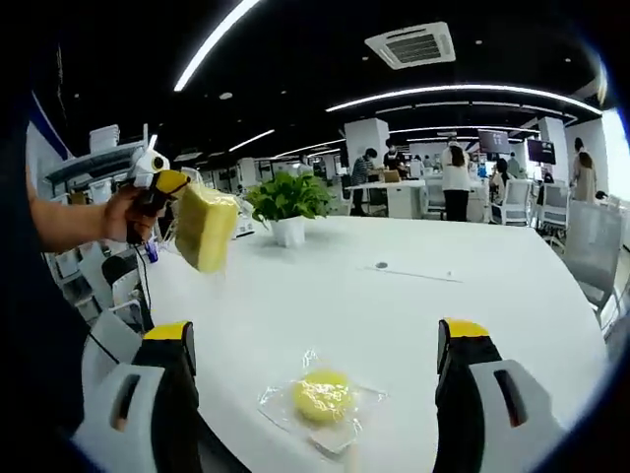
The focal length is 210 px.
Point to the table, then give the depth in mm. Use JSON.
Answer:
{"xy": [472, 296], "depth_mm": 368}

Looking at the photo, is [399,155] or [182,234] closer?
[182,234]

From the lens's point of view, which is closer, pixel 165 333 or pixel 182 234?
pixel 165 333

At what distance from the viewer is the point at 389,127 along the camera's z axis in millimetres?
5642

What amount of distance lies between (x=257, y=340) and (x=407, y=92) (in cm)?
424.8

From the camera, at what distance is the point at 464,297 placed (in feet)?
1.232

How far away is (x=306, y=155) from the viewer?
566.1cm

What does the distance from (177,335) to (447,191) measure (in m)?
2.792

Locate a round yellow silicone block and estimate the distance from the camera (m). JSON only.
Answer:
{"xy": [322, 396], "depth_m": 0.200}

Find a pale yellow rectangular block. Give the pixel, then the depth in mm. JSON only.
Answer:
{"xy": [205, 229], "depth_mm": 185}

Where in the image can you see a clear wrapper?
[295, 419]

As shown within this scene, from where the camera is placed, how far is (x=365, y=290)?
1.640 ft

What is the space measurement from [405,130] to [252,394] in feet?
22.419

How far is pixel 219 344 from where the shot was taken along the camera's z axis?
1.162ft

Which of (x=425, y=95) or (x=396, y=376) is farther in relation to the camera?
(x=425, y=95)

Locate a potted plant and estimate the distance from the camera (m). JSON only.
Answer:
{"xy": [288, 209], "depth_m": 0.832}

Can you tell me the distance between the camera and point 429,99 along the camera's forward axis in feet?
11.637

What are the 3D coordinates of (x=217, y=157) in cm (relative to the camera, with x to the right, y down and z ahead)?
(-289.4, -218.9, 526.8)

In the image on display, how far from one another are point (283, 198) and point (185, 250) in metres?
0.606

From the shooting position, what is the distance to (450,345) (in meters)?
0.068

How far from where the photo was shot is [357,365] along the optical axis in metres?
0.284

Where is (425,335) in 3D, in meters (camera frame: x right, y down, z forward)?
(0.201, 0.190, 0.310)
